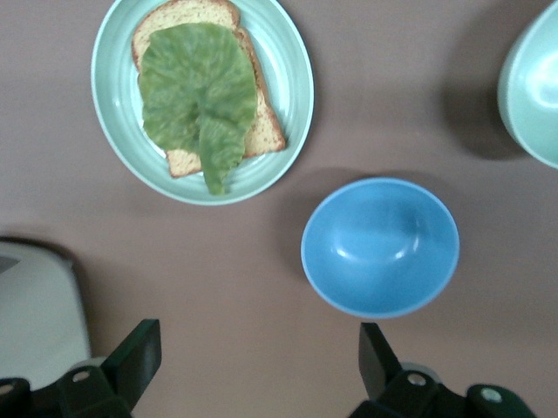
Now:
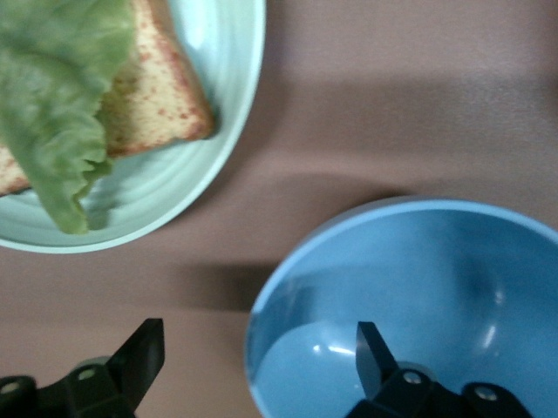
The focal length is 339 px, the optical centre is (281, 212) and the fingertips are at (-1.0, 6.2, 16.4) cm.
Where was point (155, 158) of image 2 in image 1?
[254, 159]
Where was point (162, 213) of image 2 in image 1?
[259, 186]
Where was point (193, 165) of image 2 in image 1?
[274, 162]
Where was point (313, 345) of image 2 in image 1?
[332, 247]
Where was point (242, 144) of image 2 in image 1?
[300, 153]
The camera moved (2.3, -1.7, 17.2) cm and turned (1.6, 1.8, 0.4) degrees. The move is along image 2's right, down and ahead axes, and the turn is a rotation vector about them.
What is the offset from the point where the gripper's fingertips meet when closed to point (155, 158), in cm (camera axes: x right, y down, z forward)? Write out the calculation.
Match in image 1: (254, 159)
Lens distortion: small
Corrected for the turn = (254, 159) rotated by (-1.6, -1.8, -0.4) degrees = (243, 169)
Shift in x = 243 - 155 = 88 px
Pixels from centre = 243 - 281 = -38 px
Depth = (focal length × move right - pixels from centre × move ahead) / shift = (339 × 2.3 - (-38) × 17.2) / 88 = (779.7 - (-653.6)) / 88 = 1433.3 / 88 = 16.3 cm
Right of the camera = (x - centre x) × depth / focal length = (155 - 281) × 16.3 / 339 = -6.1 cm
Down from the camera = (y - centre y) × depth / focal length = (158 - 212) × 16.3 / 339 = -2.6 cm
From the fingertips = (right, down, depth) - fingertips = (-6.1, -2.6, 16.3) - (-1.0, 6.2, 16.4) = (-5.1, -8.8, -0.1) cm
Would closing now pinch that exact spot? no
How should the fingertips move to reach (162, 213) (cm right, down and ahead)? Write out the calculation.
Match in image 1: (259, 186)
Lens distortion: small
Corrected for the turn = (259, 186) rotated by (-1.6, -1.8, -0.4) degrees = (248, 196)
Shift in x = 248 - 162 = 86 px
Pixels from centre = 248 - 281 = -33 px
Depth = (focal length × move right - pixels from centre × move ahead) / shift = (339 × 2.3 - (-33) × 17.2) / 86 = (779.7 - (-567.6)) / 86 = 1347.3 / 86 = 15.7 cm
Right of the camera = (x - centre x) × depth / focal length = (162 - 281) × 15.7 / 339 = -5.5 cm
Down from the camera = (y - centre y) × depth / focal length = (213 - 212) × 15.7 / 339 = 0.0 cm
From the fingertips = (right, down, depth) - fingertips = (-5.5, 0.0, 15.7) - (-1.0, 6.2, 16.4) = (-4.5, -6.2, -0.7) cm
Would closing now pinch that exact spot? no
